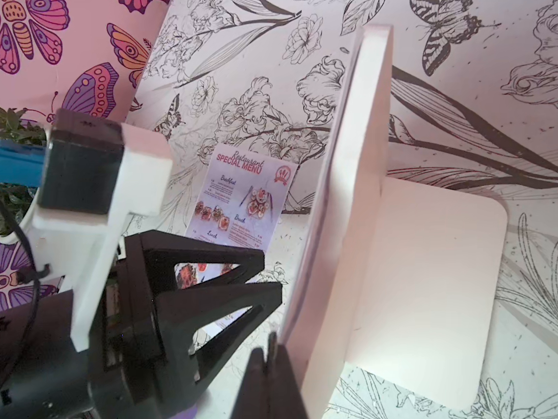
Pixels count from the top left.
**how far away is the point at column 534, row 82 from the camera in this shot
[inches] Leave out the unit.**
10.5

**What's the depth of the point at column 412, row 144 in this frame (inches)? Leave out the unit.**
12.1

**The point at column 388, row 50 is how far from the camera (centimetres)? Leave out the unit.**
10.9

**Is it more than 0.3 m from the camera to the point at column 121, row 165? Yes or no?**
no

